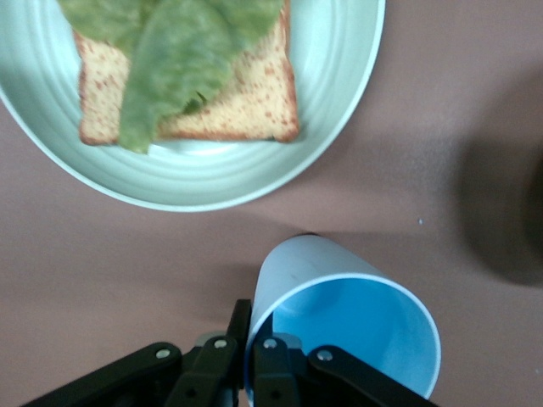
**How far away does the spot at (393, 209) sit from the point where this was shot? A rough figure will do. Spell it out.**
twenty centimetres

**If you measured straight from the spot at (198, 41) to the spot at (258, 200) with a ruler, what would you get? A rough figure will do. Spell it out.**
nine centimetres

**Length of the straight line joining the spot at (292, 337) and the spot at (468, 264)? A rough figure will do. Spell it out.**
fourteen centimetres

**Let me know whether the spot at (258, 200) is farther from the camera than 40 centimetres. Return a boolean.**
false

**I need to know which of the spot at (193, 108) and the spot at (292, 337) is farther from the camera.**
the spot at (193, 108)

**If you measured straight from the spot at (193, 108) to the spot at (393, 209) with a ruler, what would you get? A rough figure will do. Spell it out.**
thirteen centimetres

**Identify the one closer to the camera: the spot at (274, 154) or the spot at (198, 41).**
the spot at (198, 41)

